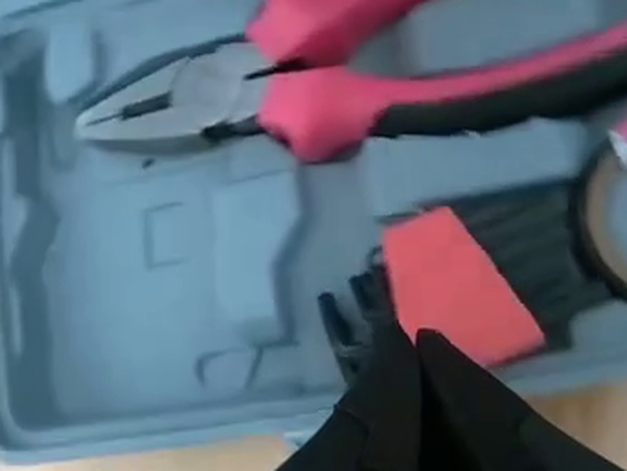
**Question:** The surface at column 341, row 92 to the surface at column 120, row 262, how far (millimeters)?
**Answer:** 81 mm

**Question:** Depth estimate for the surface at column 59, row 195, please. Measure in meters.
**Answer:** Roughly 0.19 m.

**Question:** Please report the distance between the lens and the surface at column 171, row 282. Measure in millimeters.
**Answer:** That's 172 mm.

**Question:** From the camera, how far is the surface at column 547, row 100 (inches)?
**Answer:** It's 5 in away.

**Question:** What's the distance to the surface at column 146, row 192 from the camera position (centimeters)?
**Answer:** Around 18 cm.

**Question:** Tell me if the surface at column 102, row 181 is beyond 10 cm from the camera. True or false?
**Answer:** true

